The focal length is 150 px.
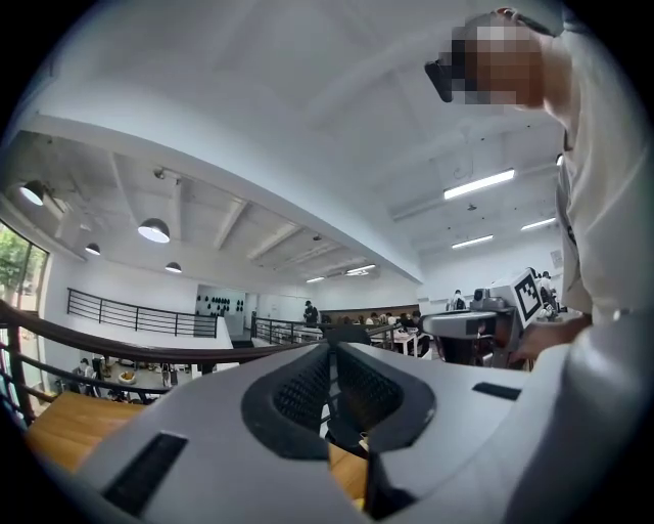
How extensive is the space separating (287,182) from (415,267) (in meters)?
4.291

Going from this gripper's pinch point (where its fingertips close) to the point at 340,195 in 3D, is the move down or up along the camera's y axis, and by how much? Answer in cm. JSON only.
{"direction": "up", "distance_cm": 98.1}

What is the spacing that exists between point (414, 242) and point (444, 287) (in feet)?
5.839

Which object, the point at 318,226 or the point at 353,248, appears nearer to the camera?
the point at 318,226

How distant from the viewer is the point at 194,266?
490.2cm

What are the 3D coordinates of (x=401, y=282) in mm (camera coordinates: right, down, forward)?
(2707, 740, 5448)

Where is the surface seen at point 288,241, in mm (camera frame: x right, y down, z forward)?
(-1361, -753, 5044)

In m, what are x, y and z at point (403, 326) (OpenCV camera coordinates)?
(1.389, 1.196, 2.604)

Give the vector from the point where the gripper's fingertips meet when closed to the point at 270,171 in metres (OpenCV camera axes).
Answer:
(-0.536, -0.880, 1.100)

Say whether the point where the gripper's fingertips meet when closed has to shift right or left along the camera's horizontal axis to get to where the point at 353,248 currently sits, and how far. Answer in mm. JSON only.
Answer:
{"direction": "right", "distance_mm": 347}

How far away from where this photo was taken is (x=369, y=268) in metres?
5.745

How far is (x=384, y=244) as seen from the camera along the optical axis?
2791mm

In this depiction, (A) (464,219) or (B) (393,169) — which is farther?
(A) (464,219)

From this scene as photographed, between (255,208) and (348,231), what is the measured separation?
3022mm

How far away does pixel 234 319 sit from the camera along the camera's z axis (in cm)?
657.6

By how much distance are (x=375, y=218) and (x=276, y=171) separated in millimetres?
2027

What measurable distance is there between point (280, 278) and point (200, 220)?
413.2 cm

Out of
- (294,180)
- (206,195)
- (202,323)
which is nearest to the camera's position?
(294,180)

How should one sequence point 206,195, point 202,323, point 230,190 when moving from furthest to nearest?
point 202,323, point 206,195, point 230,190

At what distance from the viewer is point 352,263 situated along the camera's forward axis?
5.988 meters

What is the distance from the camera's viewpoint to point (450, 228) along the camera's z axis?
12.186ft

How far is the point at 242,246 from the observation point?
5.624 meters

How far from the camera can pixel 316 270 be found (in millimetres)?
6937

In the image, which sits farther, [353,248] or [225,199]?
[225,199]

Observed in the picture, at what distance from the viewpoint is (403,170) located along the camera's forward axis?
8.039 feet

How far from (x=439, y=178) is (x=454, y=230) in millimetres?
2133

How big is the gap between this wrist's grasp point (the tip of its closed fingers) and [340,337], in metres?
1.081
